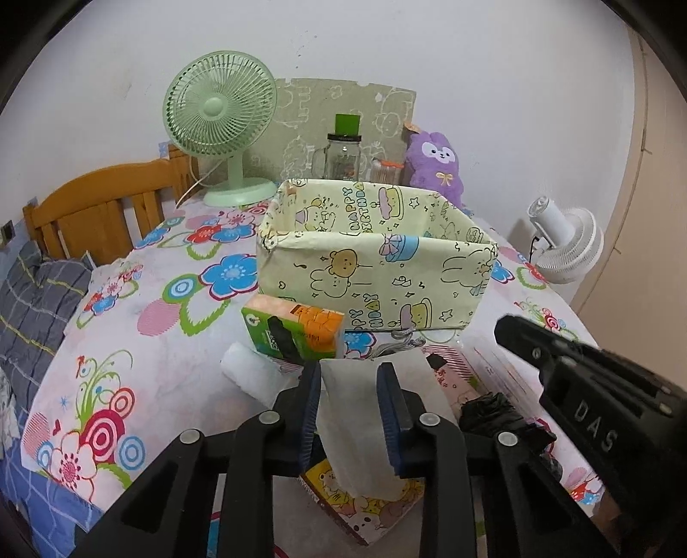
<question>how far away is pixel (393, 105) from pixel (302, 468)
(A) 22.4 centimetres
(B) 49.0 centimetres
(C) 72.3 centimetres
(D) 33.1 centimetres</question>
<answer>C</answer>
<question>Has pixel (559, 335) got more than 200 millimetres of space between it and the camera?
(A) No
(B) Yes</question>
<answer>A</answer>
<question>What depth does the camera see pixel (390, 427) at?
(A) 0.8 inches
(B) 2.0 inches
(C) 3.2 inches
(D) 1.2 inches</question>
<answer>C</answer>
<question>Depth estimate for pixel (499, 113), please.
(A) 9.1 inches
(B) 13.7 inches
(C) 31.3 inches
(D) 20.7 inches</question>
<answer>D</answer>
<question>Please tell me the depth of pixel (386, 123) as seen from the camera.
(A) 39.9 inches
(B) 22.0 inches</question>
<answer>B</answer>
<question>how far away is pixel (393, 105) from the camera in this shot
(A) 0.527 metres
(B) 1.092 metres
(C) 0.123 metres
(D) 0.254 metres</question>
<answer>A</answer>
